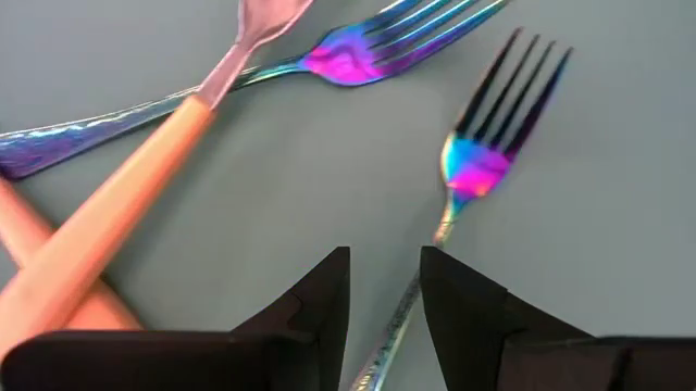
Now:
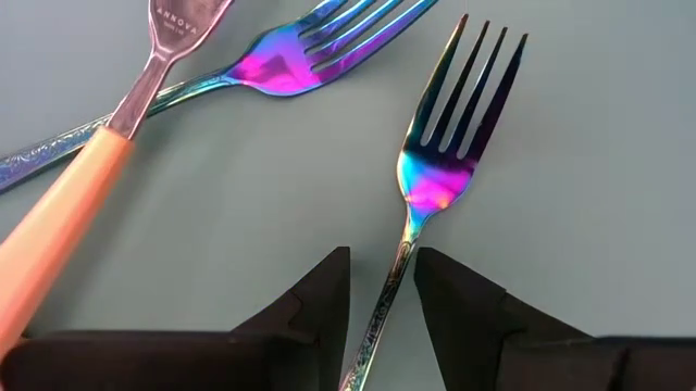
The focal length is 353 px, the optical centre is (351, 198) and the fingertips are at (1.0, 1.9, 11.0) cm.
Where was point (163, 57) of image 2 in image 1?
[249, 40]
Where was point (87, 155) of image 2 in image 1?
[176, 119]
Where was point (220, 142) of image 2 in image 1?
[286, 122]
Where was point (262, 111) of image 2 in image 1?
[326, 98]
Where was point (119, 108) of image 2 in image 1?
[207, 80]
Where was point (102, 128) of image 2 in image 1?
[191, 97]
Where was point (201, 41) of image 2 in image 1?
[285, 30]
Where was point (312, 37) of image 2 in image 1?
[377, 36]
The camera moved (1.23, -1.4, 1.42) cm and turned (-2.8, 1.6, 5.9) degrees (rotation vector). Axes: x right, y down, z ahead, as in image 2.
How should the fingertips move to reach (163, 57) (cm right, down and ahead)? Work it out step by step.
Same point in image 1: (249, 40)
Lens distortion: small
With the camera's turn undone = (249, 40) rotated by (2.8, -1.6, -5.9) degrees = (219, 30)
Disparity in x = 219 - 163 = 56 px
Pixels from centre = 219 - 351 = -132 px
Depth = (focal length * move right - pixels from centre * move ahead) / disparity = (353 * 1.23 - (-132) * 1.42) / 56 = (434.19 - (-187.44)) / 56 = 621.63 / 56 = 11.1 cm
Right of the camera = (x - centre x) * depth / focal length = (163 - 351) * 11.1 / 353 = -5.9 cm
Down from the camera = (y - centre y) * depth / focal length = (57 - 198) * 11.1 / 353 = -4.4 cm
From the fingertips = (right, down, depth) - fingertips = (-5.9, -4.4, 11.1) - (1.0, 1.9, 11.0) = (-6.9, -6.3, 0.1) cm
If I closed now, would that point be between the fingertips? no
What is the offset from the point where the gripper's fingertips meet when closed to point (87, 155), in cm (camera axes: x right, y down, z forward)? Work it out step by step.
Same point in image 1: (176, 119)
Lens distortion: small
With the camera's turn undone = (176, 119) rotated by (2.8, -1.6, -5.9) degrees = (153, 119)
Disparity in x = 153 - 87 = 66 px
Pixels from centre = 153 - 351 = -198 px
Depth = (focal length * move right - pixels from centre * move ahead) / disparity = (353 * 1.23 - (-198) * 1.42) / 66 = (434.19 - (-281.16)) / 66 = 715.35 / 66 = 10.8 cm
Right of the camera = (x - centre x) * depth / focal length = (87 - 351) * 10.8 / 353 = -8.1 cm
Down from the camera = (y - centre y) * depth / focal length = (155 - 198) * 10.8 / 353 = -1.3 cm
From the fingertips = (right, down, depth) - fingertips = (-8.1, -1.3, 10.8) - (1.0, 1.9, 11.0) = (-9.1, -3.2, -0.2) cm
If I closed now, would that point be between the fingertips? no
